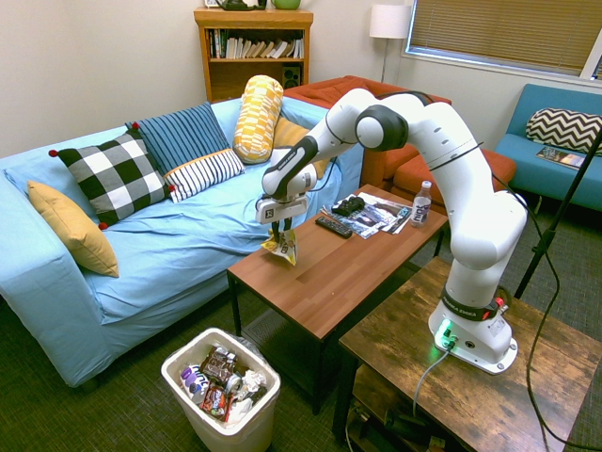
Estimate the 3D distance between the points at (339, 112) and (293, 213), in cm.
47.7
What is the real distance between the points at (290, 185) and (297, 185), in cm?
3.6
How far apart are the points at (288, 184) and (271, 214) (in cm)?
21.5
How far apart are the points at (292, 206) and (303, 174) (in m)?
0.199
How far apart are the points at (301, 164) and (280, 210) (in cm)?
30.2
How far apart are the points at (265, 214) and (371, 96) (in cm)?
53.0
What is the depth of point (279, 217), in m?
1.292
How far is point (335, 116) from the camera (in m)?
0.936
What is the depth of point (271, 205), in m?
1.250
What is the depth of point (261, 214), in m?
1.242
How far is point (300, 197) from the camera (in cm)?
130.1
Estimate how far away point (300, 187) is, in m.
1.135
